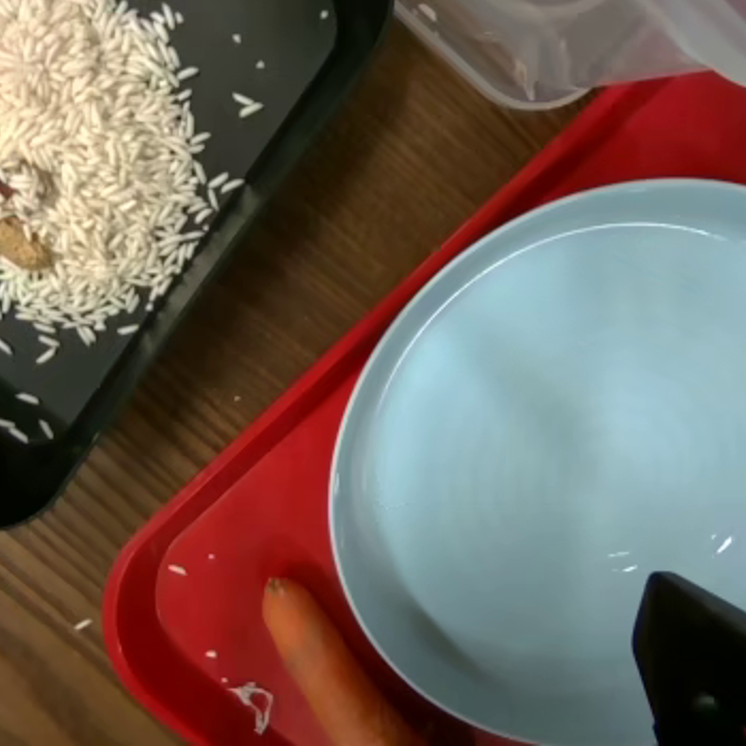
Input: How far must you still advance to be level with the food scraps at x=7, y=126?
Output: About 124 millimetres.
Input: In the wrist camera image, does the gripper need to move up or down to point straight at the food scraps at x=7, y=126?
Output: Up.
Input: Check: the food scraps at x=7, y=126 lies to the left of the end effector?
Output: Yes.
